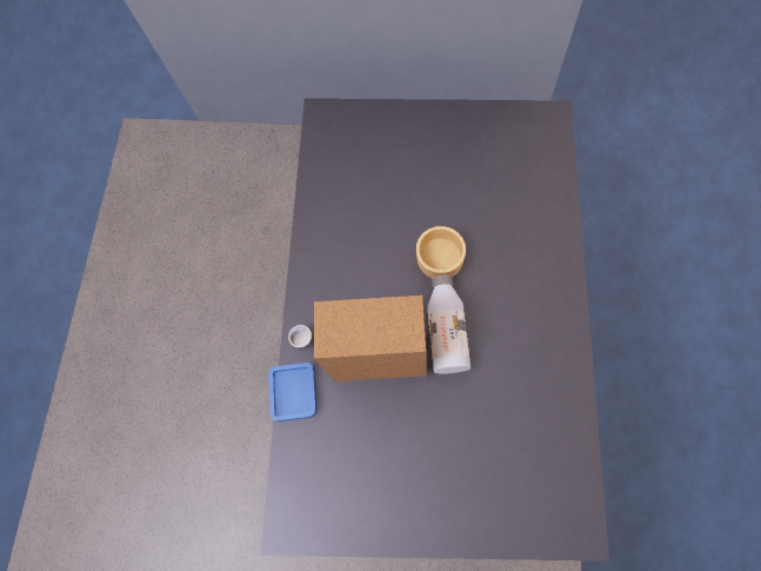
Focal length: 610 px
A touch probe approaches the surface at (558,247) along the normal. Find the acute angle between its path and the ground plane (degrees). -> 90°
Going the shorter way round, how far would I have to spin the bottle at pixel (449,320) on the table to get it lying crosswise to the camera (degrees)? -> 86°
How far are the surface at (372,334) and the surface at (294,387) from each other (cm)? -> 20.5 centimeters
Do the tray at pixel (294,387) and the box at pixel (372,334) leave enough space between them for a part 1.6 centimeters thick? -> Yes
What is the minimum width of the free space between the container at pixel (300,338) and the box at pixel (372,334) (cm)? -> 2.8 centimeters
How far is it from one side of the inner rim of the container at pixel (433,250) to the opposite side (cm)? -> 6.2 centimeters
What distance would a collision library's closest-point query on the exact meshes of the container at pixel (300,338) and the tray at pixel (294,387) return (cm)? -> 1.9 centimeters
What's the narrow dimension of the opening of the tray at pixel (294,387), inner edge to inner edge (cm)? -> 4.9 centimeters
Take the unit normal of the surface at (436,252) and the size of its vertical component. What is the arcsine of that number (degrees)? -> 90°
